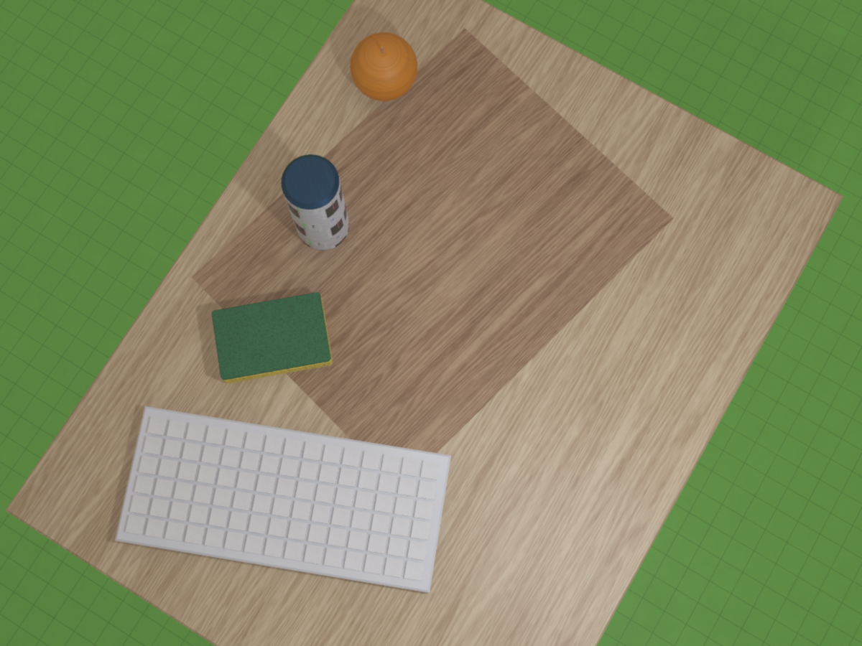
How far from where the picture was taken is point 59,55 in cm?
206.7

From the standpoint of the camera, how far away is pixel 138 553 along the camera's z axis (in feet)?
3.59

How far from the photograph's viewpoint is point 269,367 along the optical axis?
1109 millimetres

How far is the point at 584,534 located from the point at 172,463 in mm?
399

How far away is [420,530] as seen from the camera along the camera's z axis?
42.55 inches

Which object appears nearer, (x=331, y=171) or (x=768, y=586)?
(x=331, y=171)

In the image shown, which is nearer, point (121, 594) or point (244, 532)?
point (244, 532)

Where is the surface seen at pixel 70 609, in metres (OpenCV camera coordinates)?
(-0.579, 0.459, 1.842)

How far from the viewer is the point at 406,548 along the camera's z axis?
1.08m

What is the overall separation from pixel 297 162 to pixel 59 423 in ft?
3.44

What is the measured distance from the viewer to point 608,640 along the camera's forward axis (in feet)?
6.00

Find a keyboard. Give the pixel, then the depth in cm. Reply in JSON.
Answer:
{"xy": [285, 499], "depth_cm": 108.8}

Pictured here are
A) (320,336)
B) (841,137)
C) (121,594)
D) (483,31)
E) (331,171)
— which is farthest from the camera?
(841,137)

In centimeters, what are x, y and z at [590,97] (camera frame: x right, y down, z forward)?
(16.7, -23.6, 120.1)

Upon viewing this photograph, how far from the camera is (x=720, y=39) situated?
6.797 feet

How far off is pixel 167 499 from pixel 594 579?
412 mm

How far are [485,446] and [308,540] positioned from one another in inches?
7.57

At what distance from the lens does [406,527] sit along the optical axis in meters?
1.08
